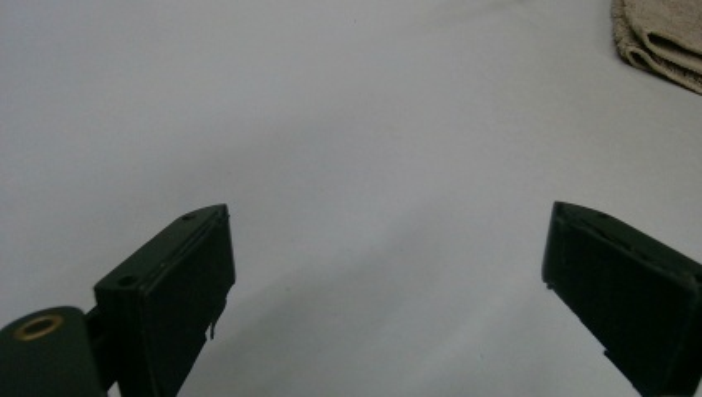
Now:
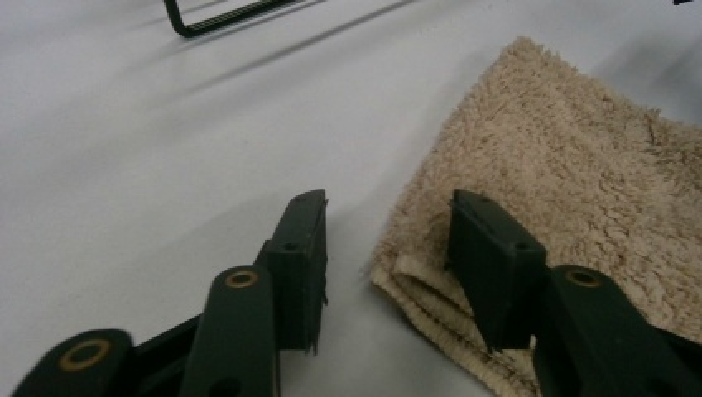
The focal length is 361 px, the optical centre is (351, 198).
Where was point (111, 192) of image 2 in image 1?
[509, 14]
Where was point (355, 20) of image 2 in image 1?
out of view
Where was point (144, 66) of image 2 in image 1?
out of view
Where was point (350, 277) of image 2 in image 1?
[611, 47]
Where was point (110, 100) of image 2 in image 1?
out of view
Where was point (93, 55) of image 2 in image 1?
out of view
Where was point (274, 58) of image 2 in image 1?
out of view
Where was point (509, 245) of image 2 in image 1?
on the gripper
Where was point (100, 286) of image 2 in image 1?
[522, 36]
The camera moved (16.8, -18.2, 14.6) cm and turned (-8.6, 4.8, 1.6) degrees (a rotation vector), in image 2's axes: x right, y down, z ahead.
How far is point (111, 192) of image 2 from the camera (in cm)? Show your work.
Match in image 1: (509, 14)
Lens distortion: small
With the camera's turn undone = (509, 14) rotated by (8.6, -4.8, -1.6) degrees = (481, -57)
Disparity in x = 481 - 111 = 370 px
Pixels from centre = 481 - 351 = 130 px
Depth = (focal length * move right - pixels from centre * move ahead) / disparity = (361 * 16.8 - 130 * 14.6) / 370 = (6064.8 - 1898) / 370 = 4166.8 / 370 = 11.3 cm
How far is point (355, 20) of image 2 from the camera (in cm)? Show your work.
Match in image 1: out of view, so can't triangulate
Depth ≈ 16.7 cm
